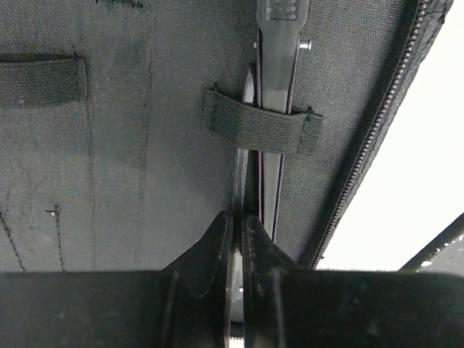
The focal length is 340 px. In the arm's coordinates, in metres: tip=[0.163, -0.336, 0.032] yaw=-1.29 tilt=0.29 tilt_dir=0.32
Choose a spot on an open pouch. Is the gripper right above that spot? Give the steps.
Open pouch: at (143, 147)
Going straight down, the gripper lands at: (233, 208)
Error right in the picture: about -0.035 m
Error up in the picture: about 0.034 m
Picture right, in the arm's axes = (cos(yaw), sin(yaw)) = (cos(-1.29), sin(-1.29)) = (0.277, -0.961)
Picture up, in the arm's axes = (-sin(yaw), cos(yaw)) = (0.961, 0.277)
Move = error right * picture right + error up * picture up = -0.035 * (0.277, -0.961) + 0.034 * (0.961, 0.277) = (0.023, 0.043) m
Target = tip + move = (0.163, -0.336) + (0.023, 0.043) = (0.186, -0.293) m
Distance to move = sqrt(0.023^2 + 0.043^2) = 0.049 m
Lined up (within 0.02 m)? 0.049 >= 0.02, so no
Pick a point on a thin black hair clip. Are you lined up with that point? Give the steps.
Thin black hair clip: at (278, 59)
Going straight down, the gripper lands at: (233, 208)
Error right in the picture: about 0.016 m
Error up in the picture: about 0.068 m
Picture right, in the arm's axes = (cos(yaw), sin(yaw)) = (cos(-1.29), sin(-1.29)) = (0.277, -0.961)
Picture up, in the arm's axes = (-sin(yaw), cos(yaw)) = (0.961, 0.277)
Move = error right * picture right + error up * picture up = 0.016 * (0.277, -0.961) + 0.068 * (0.961, 0.277) = (0.070, 0.003) m
Target = tip + move = (0.163, -0.336) + (0.070, 0.003) = (0.233, -0.333) m
Distance to move = sqrt(0.070^2 + 0.003^2) = 0.070 m
Lined up (within 0.02 m)? 0.070 >= 0.02, so no
